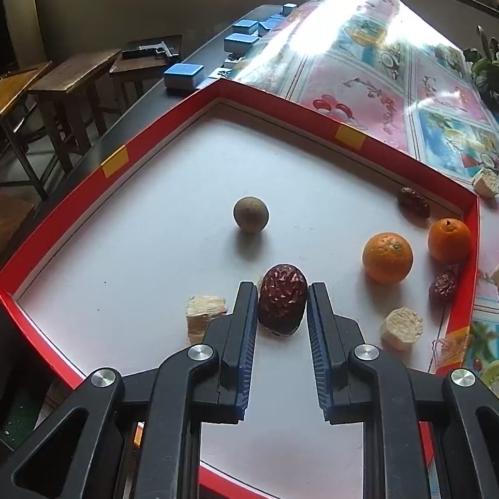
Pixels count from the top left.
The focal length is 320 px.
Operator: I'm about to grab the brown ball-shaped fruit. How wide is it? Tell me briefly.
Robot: 21 millimeters wide.
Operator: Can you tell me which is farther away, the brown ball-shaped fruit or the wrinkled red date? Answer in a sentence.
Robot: My answer is the brown ball-shaped fruit.
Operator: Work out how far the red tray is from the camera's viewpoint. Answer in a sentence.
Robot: The depth is 268 millimeters.
